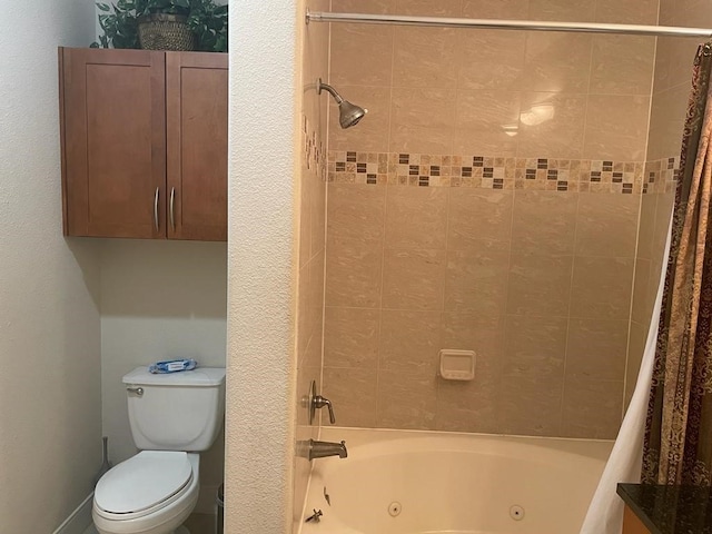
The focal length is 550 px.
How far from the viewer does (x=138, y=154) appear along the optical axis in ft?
7.27

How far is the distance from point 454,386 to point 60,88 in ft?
6.59

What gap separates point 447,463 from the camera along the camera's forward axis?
7.41 feet

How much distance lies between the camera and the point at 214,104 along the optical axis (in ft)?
7.18

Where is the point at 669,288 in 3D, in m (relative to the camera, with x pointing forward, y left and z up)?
(1.35, -0.77, -0.05)

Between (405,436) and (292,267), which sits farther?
(405,436)

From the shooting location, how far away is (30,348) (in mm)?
2061

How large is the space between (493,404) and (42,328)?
185cm

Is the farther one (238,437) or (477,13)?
(477,13)

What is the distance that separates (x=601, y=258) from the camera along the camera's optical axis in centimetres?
225

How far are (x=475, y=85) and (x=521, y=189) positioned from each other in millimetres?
457

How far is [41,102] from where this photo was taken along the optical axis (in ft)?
6.80

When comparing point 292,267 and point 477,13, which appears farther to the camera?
point 477,13

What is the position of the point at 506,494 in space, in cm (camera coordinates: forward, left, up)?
(223, -61, -92)

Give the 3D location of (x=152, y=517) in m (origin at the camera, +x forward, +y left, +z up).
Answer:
(2.01, 0.74, -0.92)

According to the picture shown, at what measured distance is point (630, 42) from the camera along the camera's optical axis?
7.12ft

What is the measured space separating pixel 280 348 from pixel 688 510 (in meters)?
0.96

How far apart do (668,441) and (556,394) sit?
39.5 inches

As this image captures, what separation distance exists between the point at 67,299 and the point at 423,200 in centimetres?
154

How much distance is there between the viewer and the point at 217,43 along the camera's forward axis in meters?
2.24

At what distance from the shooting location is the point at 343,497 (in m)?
2.08
